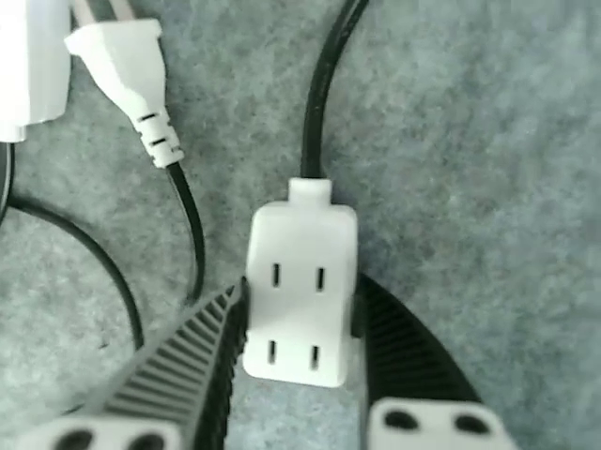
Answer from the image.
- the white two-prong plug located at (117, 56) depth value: 0.11 meters.
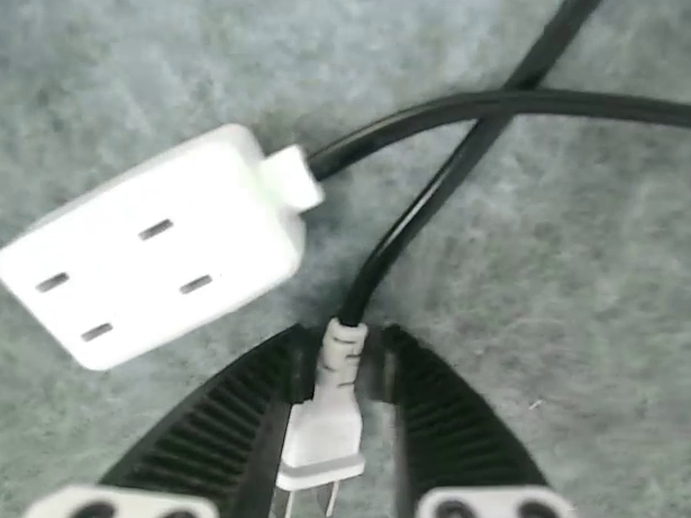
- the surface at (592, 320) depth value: 0.12 meters.
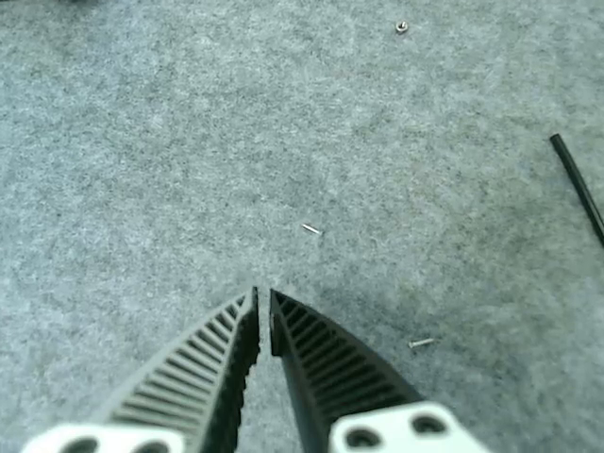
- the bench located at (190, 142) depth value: 0.18 meters.
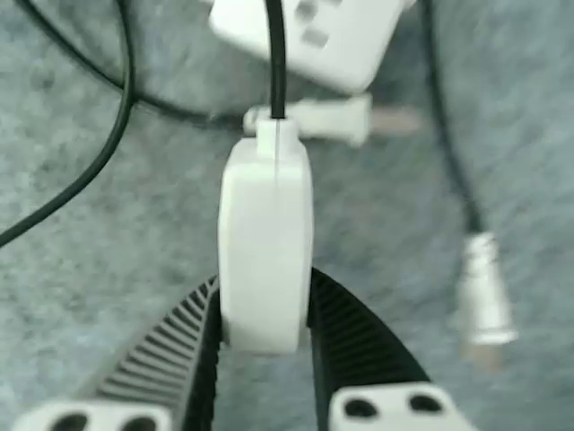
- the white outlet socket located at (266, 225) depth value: 0.09 meters.
